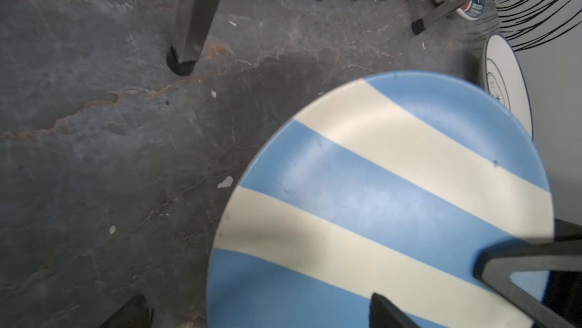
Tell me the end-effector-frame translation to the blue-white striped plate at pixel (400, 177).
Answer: right: 0.075 metres, up: 0.028 metres and forward: 0.048 metres
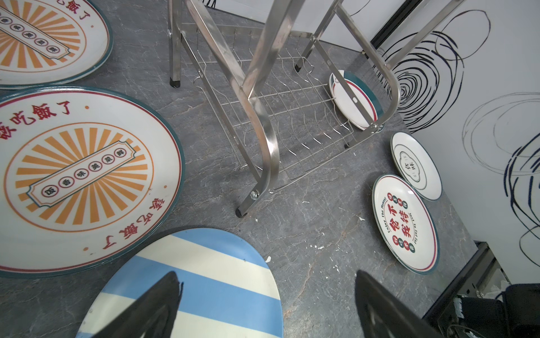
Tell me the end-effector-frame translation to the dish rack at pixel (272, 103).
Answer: right: 0.014 metres, up: 0.028 metres and forward: 0.358 metres
